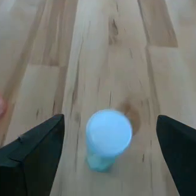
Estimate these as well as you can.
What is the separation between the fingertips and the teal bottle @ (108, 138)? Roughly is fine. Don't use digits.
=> One centimetre
